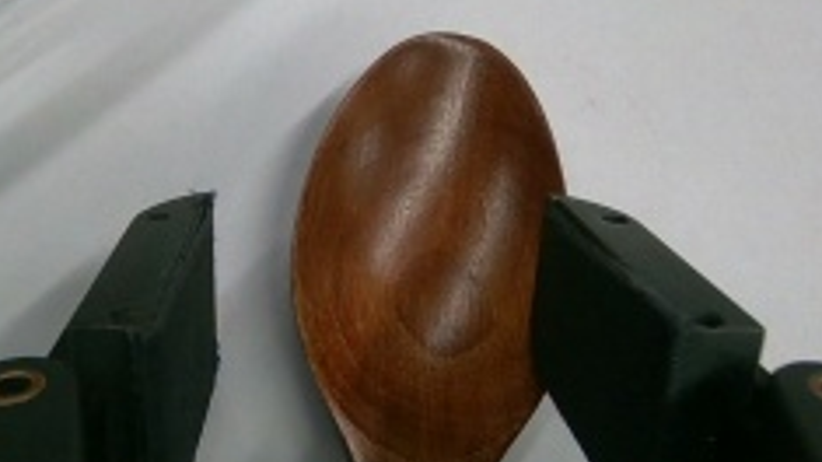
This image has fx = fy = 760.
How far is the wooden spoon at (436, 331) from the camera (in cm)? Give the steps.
True span: about 2.8 cm
Edges: (299, 316), (525, 342)
Span in pixels = sqrt((525 - 299)^2 + (342 - 316)^2) = 227 px
Distance from the camera = focal length * true span / span in pixels = 760 * 2.8 / 227 = 9.4 cm
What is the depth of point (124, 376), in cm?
6.9
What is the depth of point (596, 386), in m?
0.08
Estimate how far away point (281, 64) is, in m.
0.14
